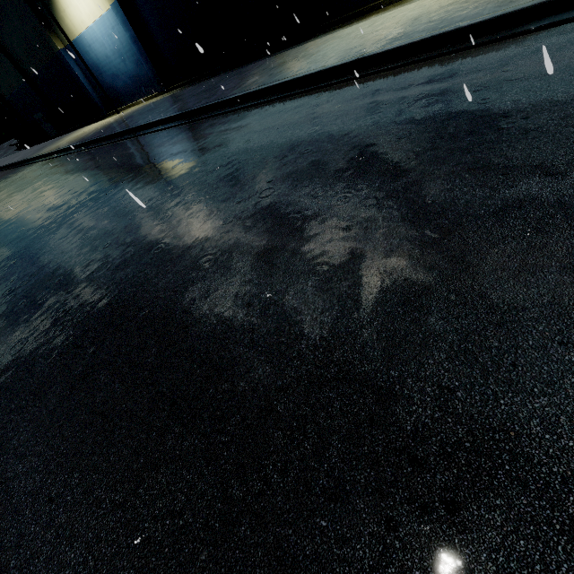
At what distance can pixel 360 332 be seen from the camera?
198cm

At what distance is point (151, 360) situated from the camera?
251 cm

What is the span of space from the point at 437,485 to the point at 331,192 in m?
2.92

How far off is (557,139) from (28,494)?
518 centimetres

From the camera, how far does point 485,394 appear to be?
1479 mm

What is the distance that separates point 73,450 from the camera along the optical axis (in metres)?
2.14

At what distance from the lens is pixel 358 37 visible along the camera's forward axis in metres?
8.32

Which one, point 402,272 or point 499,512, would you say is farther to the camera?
point 402,272

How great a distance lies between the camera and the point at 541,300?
1701 millimetres

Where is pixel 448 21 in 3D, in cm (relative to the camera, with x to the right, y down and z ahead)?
(331, -543, 588)

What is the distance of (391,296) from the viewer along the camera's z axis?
2.09m

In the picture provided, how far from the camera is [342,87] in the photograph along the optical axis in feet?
20.7

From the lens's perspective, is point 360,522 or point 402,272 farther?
point 402,272

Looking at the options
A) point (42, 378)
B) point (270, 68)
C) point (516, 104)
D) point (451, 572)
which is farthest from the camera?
point (270, 68)

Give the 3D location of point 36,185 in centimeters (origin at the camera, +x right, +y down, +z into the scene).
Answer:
(-1101, -447, 1260)

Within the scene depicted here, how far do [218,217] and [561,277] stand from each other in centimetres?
358

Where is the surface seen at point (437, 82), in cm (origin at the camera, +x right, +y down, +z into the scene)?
(241, -329, 460)

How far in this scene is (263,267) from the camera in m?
2.86

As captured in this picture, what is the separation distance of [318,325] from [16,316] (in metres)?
4.54

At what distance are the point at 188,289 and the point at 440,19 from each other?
8029 mm

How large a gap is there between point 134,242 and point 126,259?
426mm

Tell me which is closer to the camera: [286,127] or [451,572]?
[451,572]

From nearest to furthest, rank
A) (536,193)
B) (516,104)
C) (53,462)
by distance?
1. (53,462)
2. (536,193)
3. (516,104)
